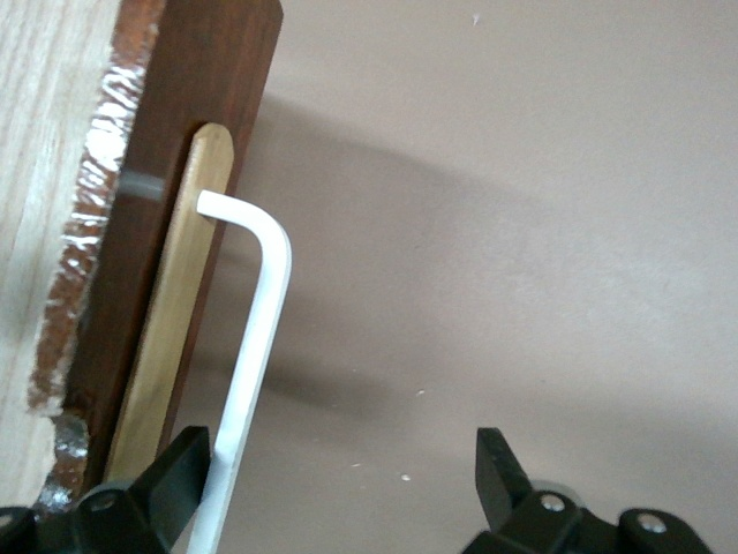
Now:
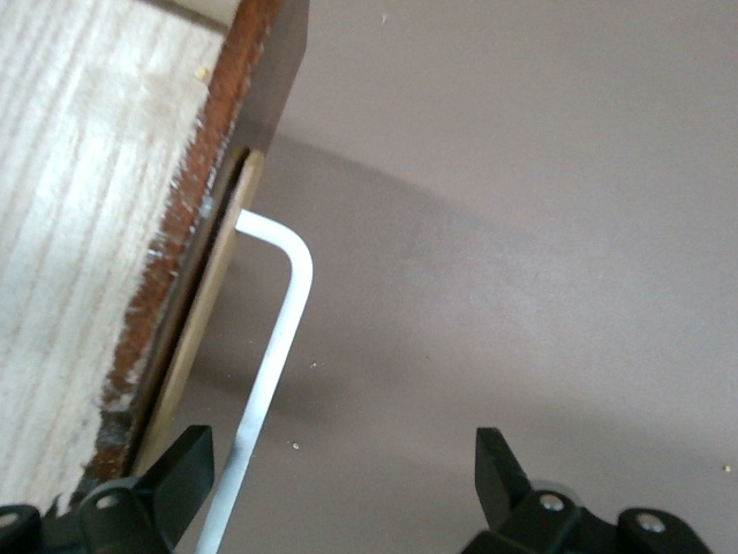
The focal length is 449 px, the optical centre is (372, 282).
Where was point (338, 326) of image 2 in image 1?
[444, 349]
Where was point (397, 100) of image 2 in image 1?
[495, 101]
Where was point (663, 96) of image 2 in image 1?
out of view
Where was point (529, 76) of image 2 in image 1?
[648, 55]
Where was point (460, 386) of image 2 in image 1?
[584, 411]
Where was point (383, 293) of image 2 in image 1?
[491, 312]
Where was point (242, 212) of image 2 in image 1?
moved
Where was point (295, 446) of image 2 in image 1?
[405, 477]
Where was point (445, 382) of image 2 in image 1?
[567, 407]
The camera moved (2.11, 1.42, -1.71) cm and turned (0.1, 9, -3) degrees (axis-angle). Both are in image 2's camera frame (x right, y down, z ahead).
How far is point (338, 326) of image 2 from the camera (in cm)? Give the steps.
Match in image 1: (444, 349)
Lens distortion: small
Without the rotation = (444, 349) rotated by (-0.1, -9, 3) degrees = (369, 351)
Shift in x = 369 - 338 = 31 px
Pixels from centre = 369 - 372 = -3 px
Depth = (focal length * move right - pixels from centre * move ahead) / shift = (449 * 2.11 - (-3) * (-1.71)) / 31 = (947.39 - 5.13) / 31 = 942.26 / 31 = 30.4 cm
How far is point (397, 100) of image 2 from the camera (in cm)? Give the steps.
Match in image 1: (495, 101)
Lens distortion: small
Without the rotation = (495, 101) rotated by (-0.1, -9, 3) degrees = (431, 112)
Shift in x = 431 - 397 = 34 px
Pixels from centre = 431 - 372 = 59 px
Depth = (focal length * move right - pixels from centre * move ahead) / shift = (449 * 2.11 - 59 * (-1.71)) / 34 = (947.39 - (-100.89)) / 34 = 1048.28 / 34 = 30.8 cm
